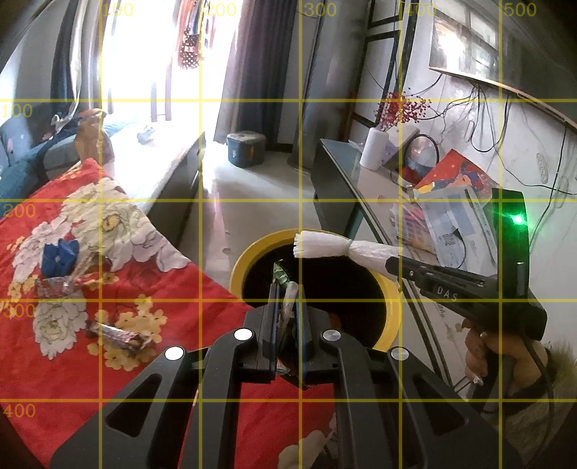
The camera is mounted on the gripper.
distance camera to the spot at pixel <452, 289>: 5.1 inches.
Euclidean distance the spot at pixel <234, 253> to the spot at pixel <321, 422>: 38.2 inches.
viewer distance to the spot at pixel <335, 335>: 3.0 inches.
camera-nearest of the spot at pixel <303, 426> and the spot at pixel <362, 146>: The spot at pixel <303, 426>.
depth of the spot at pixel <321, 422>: 5.3 inches.
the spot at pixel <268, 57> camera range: 54.5 inches.
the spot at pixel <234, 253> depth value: 41.7 inches.
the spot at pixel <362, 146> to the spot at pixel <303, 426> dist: 51.8 inches.
